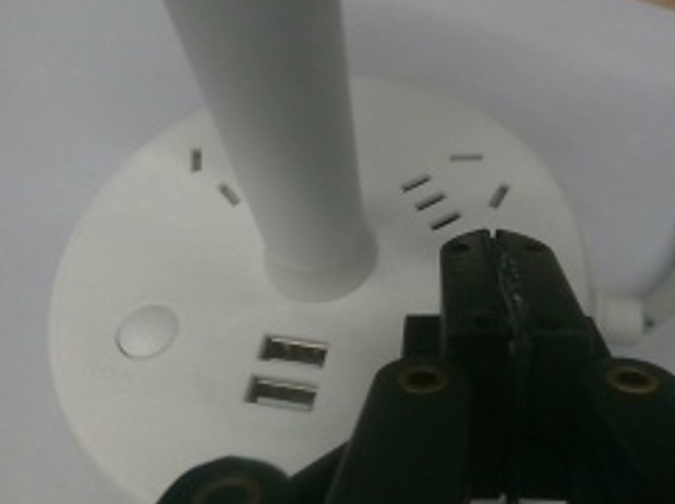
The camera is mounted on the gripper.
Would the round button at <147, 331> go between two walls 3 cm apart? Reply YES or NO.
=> YES
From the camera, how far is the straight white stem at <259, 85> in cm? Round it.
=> 8
